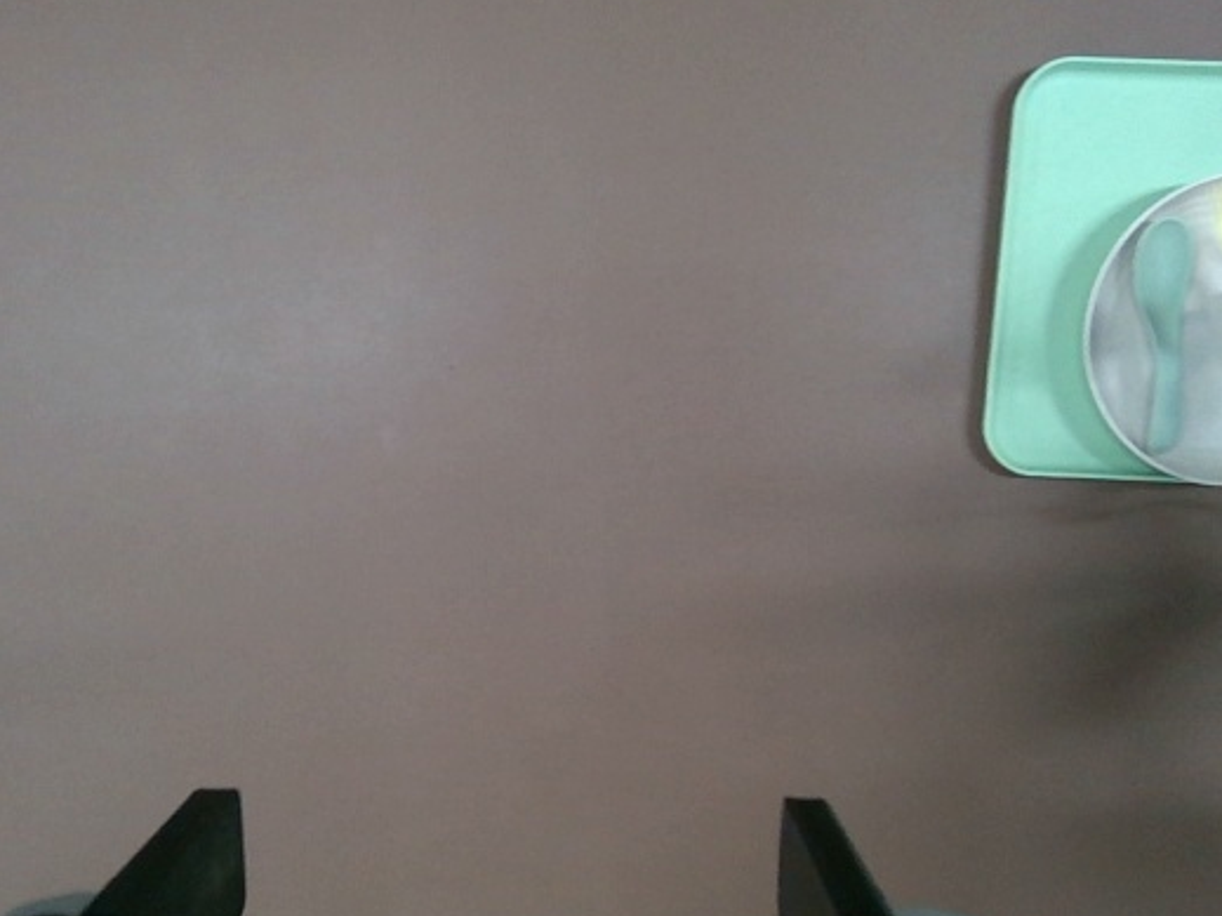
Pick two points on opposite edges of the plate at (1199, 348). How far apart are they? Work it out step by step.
Real size ≈ 19.1 cm
Opposite edges: (1199, 184), (1199, 483)
Size in the image = 483 − 184 = 299 px
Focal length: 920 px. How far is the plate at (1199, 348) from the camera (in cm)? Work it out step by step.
Depth = focal length × real size ÷ size in the image = 920 × 19.1 ÷ 299 = 58.8 cm
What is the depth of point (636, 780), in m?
0.644
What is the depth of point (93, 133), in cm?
59.9
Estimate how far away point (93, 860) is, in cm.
65.9
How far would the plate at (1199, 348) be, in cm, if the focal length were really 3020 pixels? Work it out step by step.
Depth = focal length × real size ÷ size in the image = 3020 × 19.1 ÷ 299 = 192.9 cm
